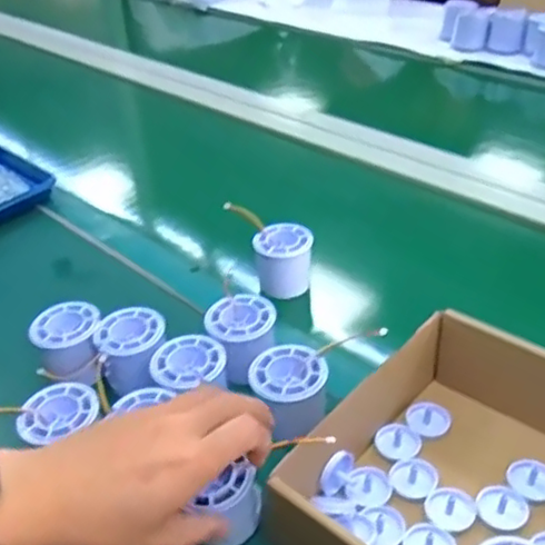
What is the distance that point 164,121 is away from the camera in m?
2.029

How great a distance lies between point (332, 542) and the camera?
437 mm

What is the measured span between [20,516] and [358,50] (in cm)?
130.1

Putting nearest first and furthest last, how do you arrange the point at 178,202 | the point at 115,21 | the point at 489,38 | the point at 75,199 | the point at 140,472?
the point at 140,472, the point at 75,199, the point at 489,38, the point at 115,21, the point at 178,202

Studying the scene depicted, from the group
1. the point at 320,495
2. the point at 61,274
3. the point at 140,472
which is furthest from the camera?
the point at 61,274

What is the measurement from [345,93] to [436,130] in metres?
0.289

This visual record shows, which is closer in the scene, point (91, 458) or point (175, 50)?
point (91, 458)

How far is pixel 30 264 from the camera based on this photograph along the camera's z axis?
0.716m

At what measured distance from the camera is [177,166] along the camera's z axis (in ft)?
6.812

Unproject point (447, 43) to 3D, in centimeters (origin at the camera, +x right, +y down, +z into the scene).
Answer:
(30.0, -39.2, 119.4)

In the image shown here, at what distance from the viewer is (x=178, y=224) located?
7.061 ft

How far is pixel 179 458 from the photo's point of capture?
366mm

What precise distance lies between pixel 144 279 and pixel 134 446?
1.114 feet

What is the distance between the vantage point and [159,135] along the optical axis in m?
2.081

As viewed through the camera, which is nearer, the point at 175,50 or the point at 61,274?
the point at 61,274

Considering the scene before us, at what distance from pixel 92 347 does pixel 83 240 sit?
0.671ft

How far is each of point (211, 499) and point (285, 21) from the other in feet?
4.000

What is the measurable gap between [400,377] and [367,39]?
99.4 centimetres

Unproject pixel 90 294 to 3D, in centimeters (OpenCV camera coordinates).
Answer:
(-18.4, 2.2, 69.4)

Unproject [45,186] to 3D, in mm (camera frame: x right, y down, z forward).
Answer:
(-269, -102, 808)

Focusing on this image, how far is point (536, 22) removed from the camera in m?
1.098

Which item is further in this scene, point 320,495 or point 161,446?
point 320,495

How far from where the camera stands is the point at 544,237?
2.354 ft
